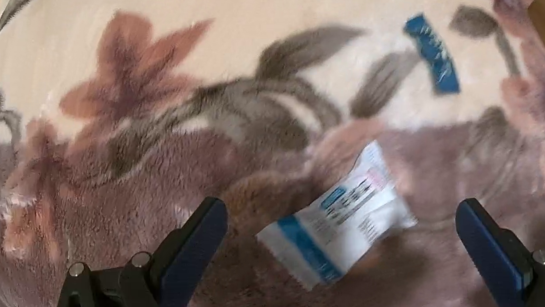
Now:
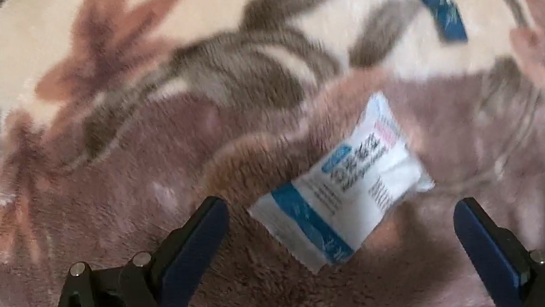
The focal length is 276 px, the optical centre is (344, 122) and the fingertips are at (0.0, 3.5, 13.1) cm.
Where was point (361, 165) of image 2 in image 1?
[354, 204]
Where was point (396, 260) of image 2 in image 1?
[378, 284]
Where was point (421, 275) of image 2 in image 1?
[399, 298]
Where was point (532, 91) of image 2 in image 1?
[516, 139]
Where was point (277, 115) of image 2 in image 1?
[285, 157]
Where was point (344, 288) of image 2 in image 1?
[332, 304]
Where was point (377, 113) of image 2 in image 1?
[371, 160]
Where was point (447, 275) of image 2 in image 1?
[422, 299]
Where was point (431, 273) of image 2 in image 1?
[408, 297]
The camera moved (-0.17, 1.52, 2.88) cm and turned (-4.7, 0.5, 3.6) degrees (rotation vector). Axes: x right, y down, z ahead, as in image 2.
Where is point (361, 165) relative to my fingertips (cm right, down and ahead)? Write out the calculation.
In image 1: (354, 204)
Lens distortion: too large to triangulate
Estimated depth: about 13.8 cm
Right of the camera = (x - centre x) * depth / focal length = (361 - 344) * 13.8 / 276 = 0.9 cm
Down from the camera = (y - centre y) * depth / focal length = (165 - 122) * 13.8 / 276 = 2.1 cm
From the fingertips = (right, down, depth) - fingertips = (0.9, 2.1, 13.8) - (0.0, 3.5, 13.1) = (0.9, -1.4, 0.7) cm
Would closing now pinch that exact spot? maybe
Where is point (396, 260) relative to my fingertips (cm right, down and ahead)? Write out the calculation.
In image 1: (378, 284)
Lens distortion: too large to triangulate
Estimated depth: about 14.9 cm
Right of the camera: about 3.1 cm
Down from the camera: about 8.3 cm
From the fingertips = (right, down, depth) - fingertips = (3.1, 8.3, 14.9) - (0.0, 3.5, 13.1) = (3.1, 4.8, 1.8) cm
Would closing now pinch that exact spot? no
